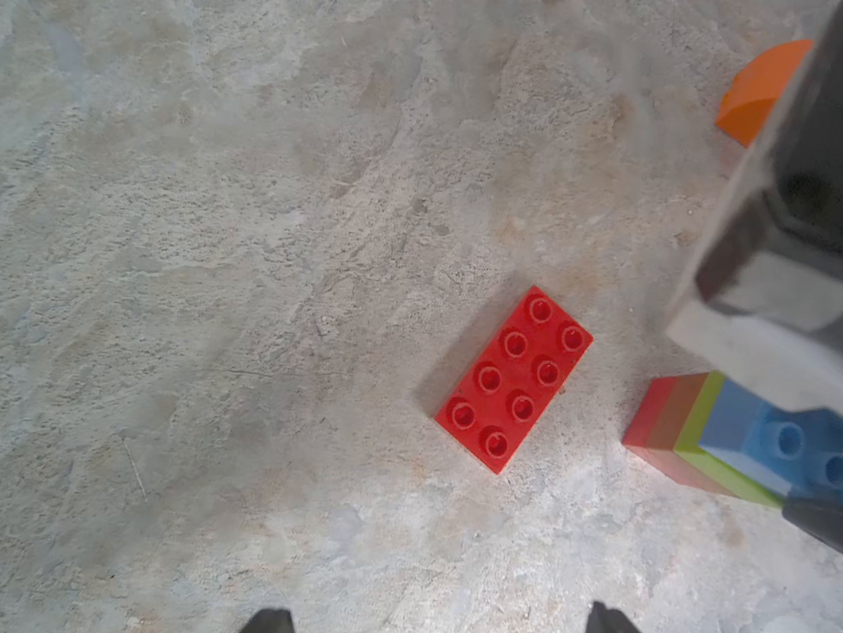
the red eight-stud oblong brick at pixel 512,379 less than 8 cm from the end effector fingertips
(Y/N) N
